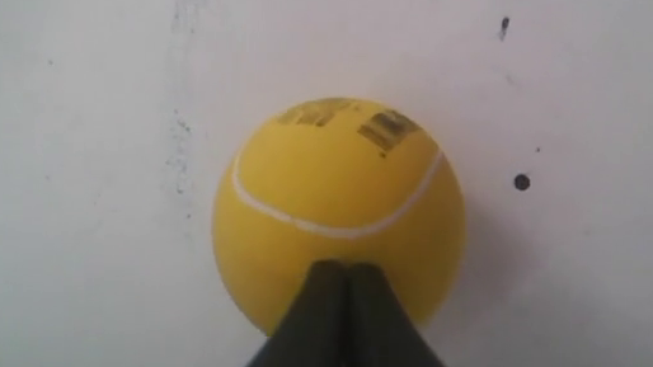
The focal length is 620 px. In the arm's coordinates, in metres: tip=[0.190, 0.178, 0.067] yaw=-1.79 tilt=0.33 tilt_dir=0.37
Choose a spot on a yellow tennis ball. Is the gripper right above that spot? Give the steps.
Yellow tennis ball: at (341, 179)
Spot straight below the gripper: (377, 246)
Gap right in the picture ≈ -0.002 m
Gap up in the picture ≈ 0.025 m
Picture right, in the arm's axes = (cos(yaw), sin(yaw)) = (cos(-1.79), sin(-1.79)) = (-0.217, -0.976)
Picture up, in the arm's axes = (-sin(yaw), cos(yaw)) = (0.976, -0.217)
Move = gap right × picture right + gap up × picture up = -0.002 × (-0.217, -0.976) + 0.025 × (0.976, -0.217) = (0.025, -0.003) m
New position = tip + move = (0.190, 0.178) + (0.025, -0.003) = (0.215, 0.175) m
Distance to move = √(0.025² + (-0.003)²) = 0.025 m
Lined up (within 0.02 m)? 0.025 ≥ 0.02, so no
